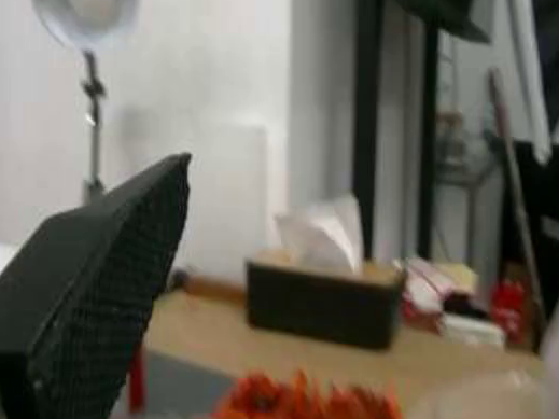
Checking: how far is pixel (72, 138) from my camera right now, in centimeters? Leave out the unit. 112.7
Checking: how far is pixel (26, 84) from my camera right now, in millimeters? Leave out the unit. 1178
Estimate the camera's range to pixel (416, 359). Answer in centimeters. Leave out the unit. 73.4
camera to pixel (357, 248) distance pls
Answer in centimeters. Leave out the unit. 79.6
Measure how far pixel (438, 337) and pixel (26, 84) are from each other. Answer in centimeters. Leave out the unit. 93.3
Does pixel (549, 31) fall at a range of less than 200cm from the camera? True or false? true
